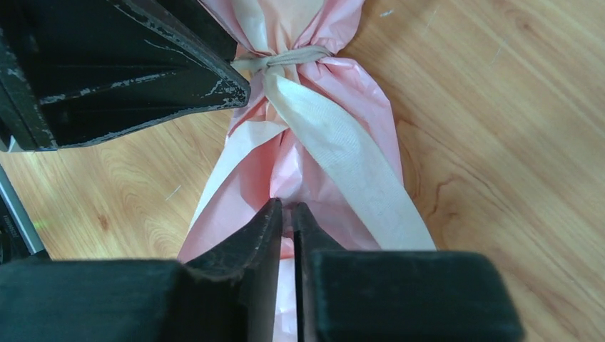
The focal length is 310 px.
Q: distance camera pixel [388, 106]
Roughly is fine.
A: 15 cm
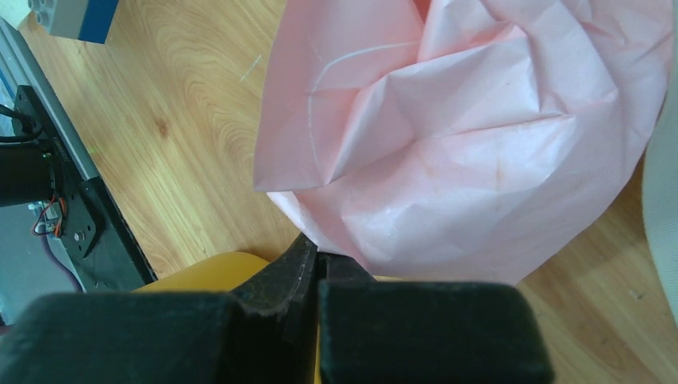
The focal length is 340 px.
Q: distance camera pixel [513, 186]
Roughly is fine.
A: 9 cm
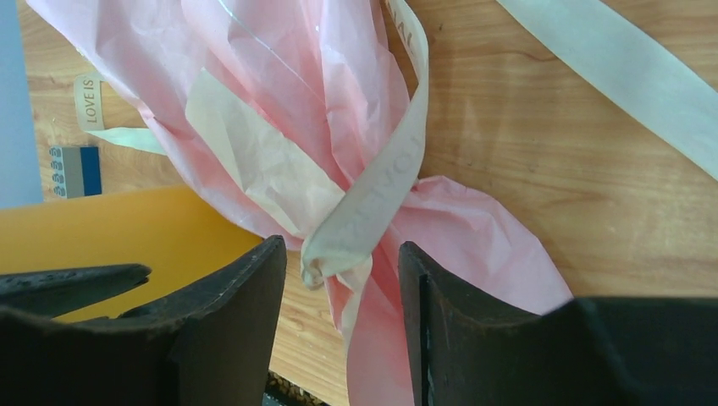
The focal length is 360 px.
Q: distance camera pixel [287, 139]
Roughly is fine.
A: 16 cm
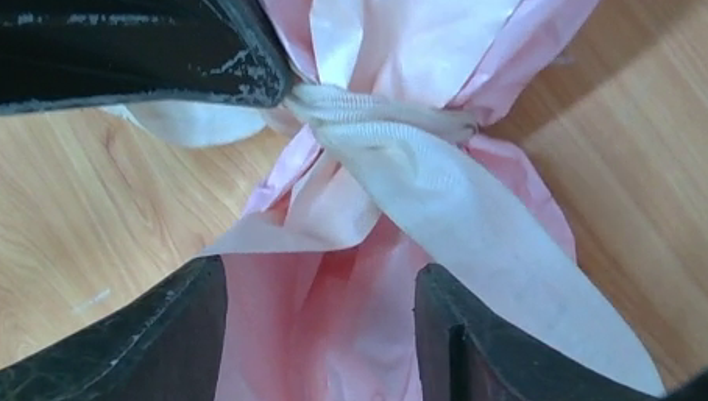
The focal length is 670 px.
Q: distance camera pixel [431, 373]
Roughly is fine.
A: 11 cm
